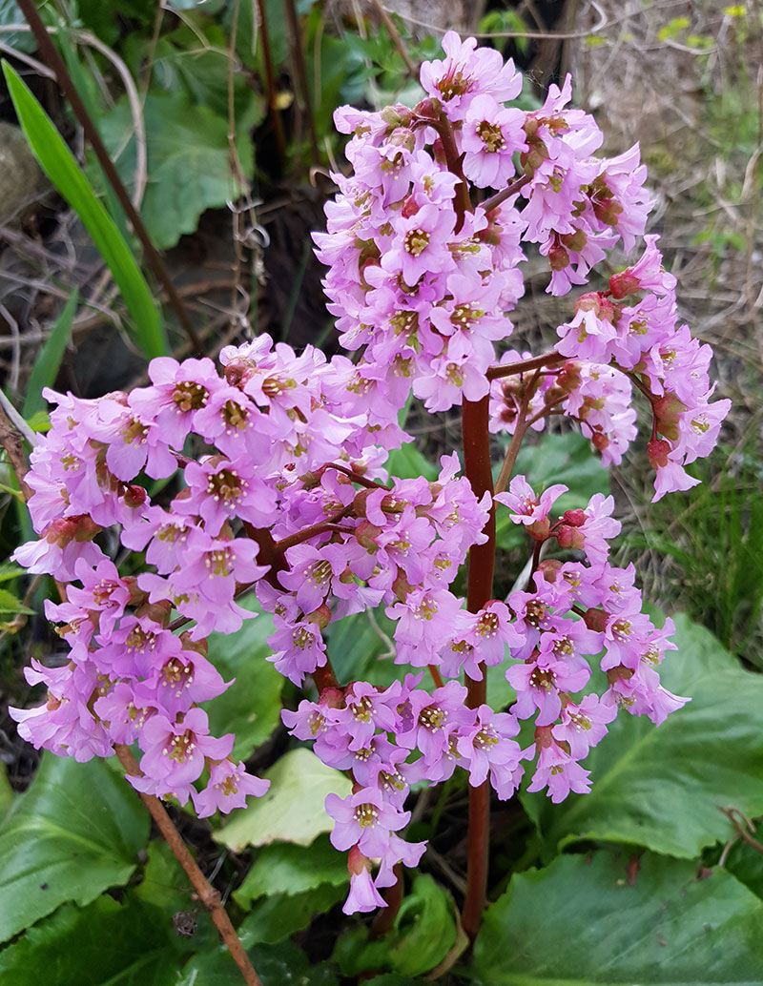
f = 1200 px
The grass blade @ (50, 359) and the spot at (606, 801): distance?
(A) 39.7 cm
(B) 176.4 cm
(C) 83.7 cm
(A)
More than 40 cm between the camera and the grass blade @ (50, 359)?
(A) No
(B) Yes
(B)
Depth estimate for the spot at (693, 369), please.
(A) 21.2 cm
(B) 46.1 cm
(B)
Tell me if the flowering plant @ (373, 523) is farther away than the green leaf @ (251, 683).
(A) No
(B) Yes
(A)
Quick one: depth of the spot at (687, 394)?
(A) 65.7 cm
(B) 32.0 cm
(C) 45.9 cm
(C)
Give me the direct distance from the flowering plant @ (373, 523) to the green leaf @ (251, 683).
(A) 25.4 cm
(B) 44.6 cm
(A)
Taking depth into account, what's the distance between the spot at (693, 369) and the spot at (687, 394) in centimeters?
1.1 cm.
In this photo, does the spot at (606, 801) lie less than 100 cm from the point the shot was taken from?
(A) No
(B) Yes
(B)
